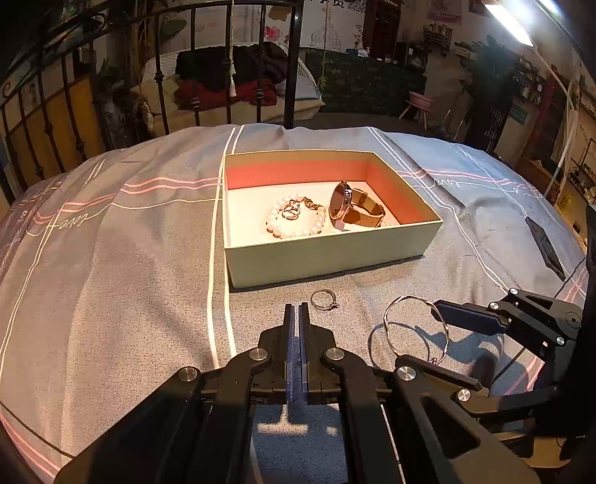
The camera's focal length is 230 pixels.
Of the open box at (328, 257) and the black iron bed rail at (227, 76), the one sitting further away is the black iron bed rail.
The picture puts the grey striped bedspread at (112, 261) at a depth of 17 centimeters.
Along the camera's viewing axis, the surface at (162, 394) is 5 centimeters out.
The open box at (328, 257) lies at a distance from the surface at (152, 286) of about 14 centimeters.
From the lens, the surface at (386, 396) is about 6 centimeters away.
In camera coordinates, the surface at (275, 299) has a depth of 17 centimeters.
